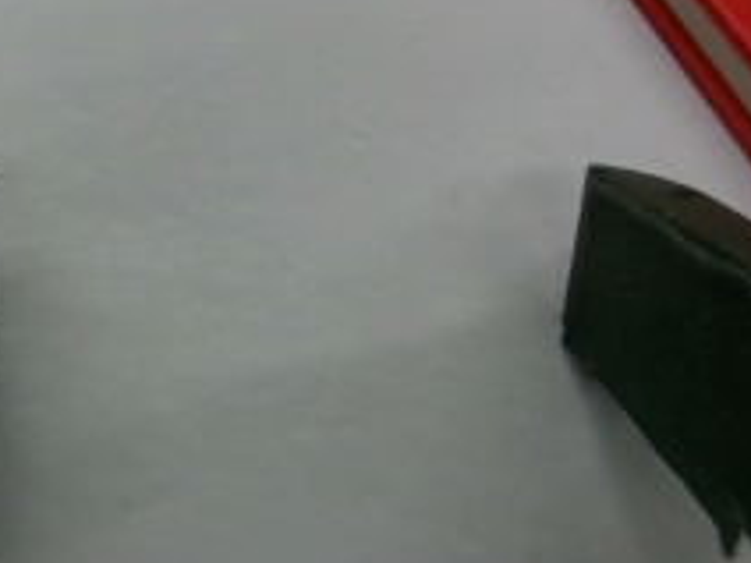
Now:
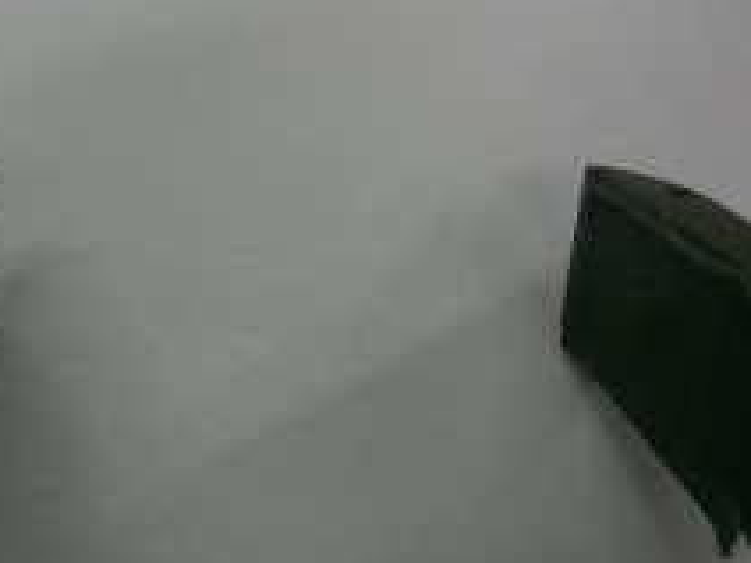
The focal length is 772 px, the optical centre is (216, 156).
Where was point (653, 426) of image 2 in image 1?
on the gripper
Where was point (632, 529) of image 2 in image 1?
moved
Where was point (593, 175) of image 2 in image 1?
on the gripper
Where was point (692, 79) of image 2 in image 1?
out of view
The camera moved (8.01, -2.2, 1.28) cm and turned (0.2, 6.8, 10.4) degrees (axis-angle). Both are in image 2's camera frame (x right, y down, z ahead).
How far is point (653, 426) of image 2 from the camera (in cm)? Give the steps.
Match in image 1: it moves with the camera, so can't triangulate
Estimated depth ≈ 7.6 cm
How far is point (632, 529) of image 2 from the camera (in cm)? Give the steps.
Match in image 1: it moved, so can't triangulate
Estimated depth ≈ 9.2 cm
